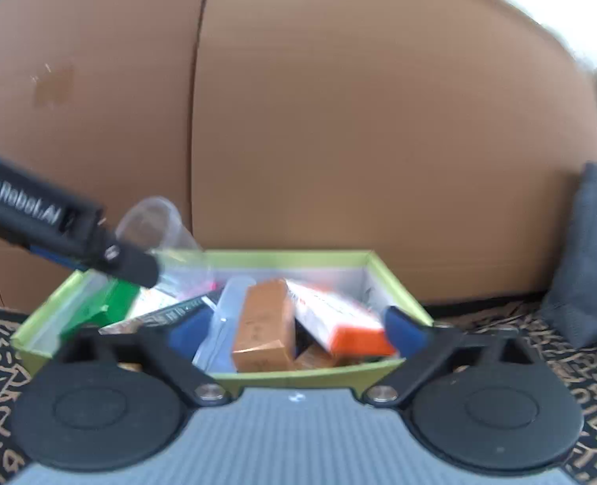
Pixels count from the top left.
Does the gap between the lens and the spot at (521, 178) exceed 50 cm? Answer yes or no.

No.

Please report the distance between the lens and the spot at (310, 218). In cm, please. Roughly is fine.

About 27 cm.

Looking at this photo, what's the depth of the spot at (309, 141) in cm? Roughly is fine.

About 25 cm.

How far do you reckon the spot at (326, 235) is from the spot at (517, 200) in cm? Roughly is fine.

About 26 cm.

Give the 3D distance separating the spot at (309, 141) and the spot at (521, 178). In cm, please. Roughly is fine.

About 27 cm.

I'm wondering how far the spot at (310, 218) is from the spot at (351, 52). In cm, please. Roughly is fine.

About 16 cm.

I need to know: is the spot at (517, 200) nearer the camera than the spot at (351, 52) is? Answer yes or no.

No.

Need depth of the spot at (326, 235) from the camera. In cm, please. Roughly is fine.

About 28 cm.

